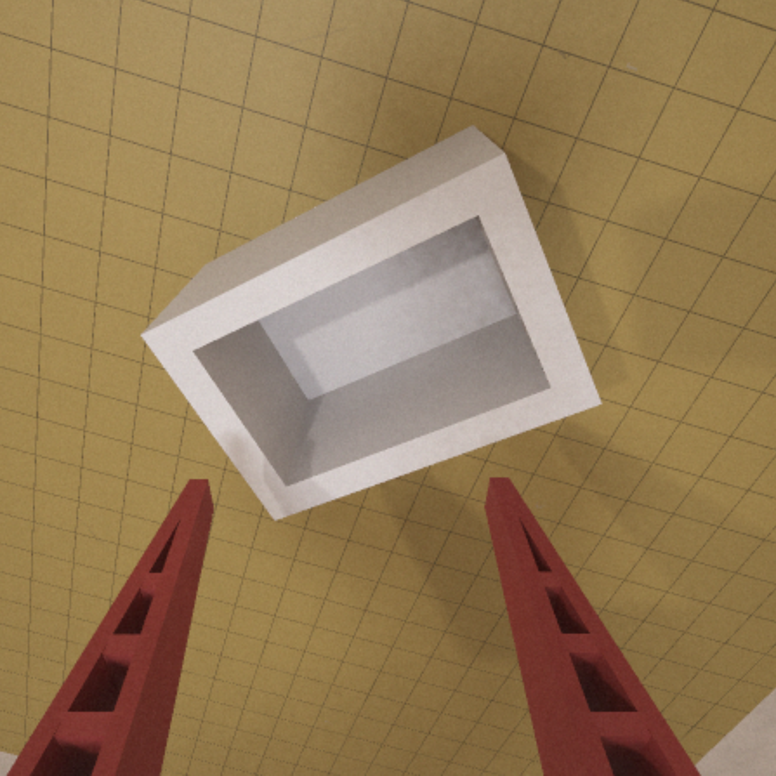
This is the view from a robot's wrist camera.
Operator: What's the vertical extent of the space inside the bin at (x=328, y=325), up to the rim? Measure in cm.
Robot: 4
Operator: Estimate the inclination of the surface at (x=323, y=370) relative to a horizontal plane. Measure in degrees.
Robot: 0
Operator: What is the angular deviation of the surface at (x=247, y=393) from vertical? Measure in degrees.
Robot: 0
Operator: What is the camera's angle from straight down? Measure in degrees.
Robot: 30
